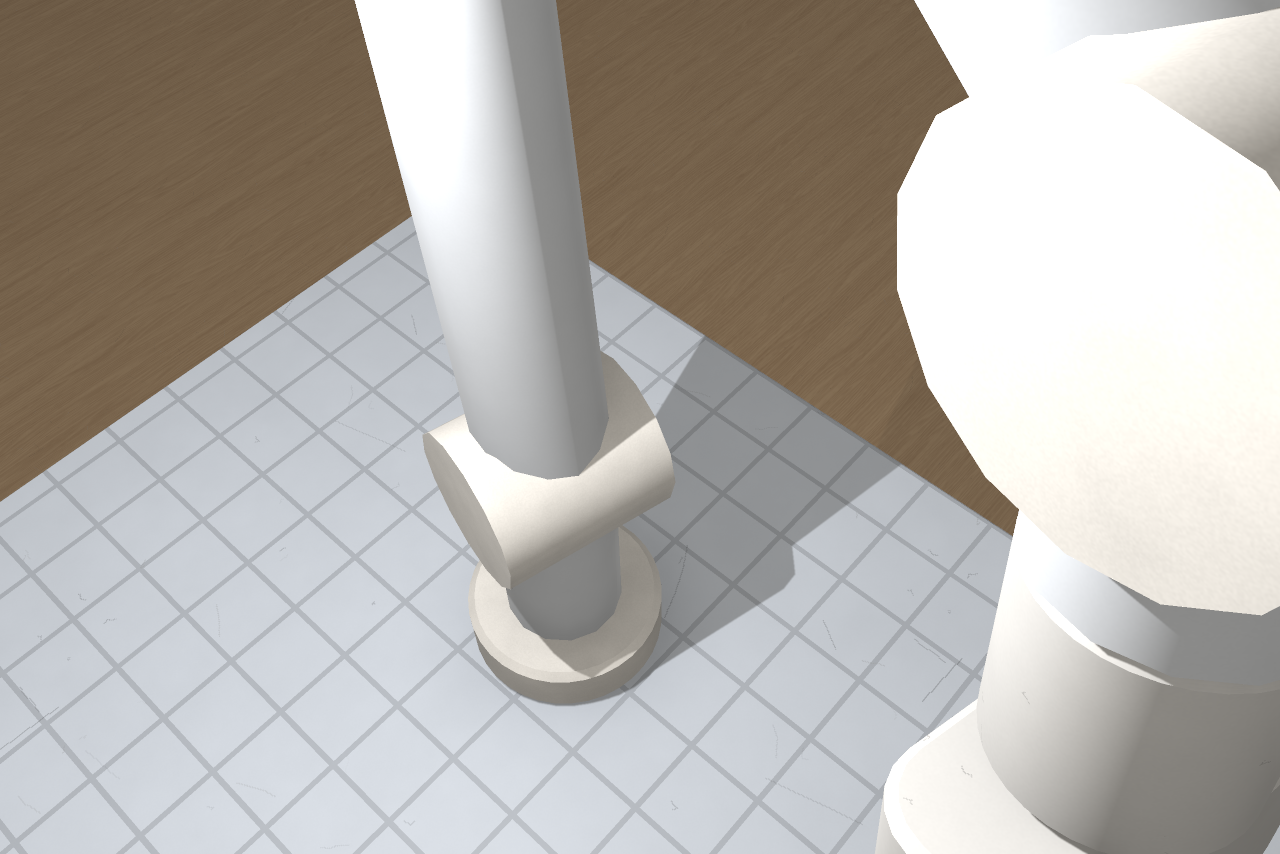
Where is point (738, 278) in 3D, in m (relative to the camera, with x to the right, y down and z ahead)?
(0.153, -0.230, 1.820)

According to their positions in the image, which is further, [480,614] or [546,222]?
[480,614]

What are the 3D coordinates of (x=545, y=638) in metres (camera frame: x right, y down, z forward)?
(-0.050, 0.113, 0.625)

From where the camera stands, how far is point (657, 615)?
637 millimetres

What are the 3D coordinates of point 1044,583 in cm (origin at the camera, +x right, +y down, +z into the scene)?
(7.4, 2.9, 21.4)

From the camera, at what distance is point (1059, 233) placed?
157 mm

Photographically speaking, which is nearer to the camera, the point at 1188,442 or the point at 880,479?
the point at 1188,442

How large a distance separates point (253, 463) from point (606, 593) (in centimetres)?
26.8

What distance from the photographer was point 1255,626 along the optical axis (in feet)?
0.622

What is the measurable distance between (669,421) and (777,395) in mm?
74

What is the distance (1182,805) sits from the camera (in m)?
0.224

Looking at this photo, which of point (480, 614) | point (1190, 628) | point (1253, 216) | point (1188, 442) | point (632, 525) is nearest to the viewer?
point (1253, 216)

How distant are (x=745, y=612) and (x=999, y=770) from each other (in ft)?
1.380

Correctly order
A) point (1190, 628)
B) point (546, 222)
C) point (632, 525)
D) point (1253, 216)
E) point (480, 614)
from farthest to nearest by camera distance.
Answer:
point (632, 525) → point (480, 614) → point (546, 222) → point (1190, 628) → point (1253, 216)

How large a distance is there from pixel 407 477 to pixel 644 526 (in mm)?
152

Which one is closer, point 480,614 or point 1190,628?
point 1190,628

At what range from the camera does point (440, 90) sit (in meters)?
0.362

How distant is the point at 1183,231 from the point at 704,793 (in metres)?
0.518

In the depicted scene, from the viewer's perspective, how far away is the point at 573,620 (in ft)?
1.995

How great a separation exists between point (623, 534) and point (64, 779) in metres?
0.323

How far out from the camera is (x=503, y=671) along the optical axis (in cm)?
62.8

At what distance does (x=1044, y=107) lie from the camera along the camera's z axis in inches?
5.85

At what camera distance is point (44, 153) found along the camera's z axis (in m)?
2.015
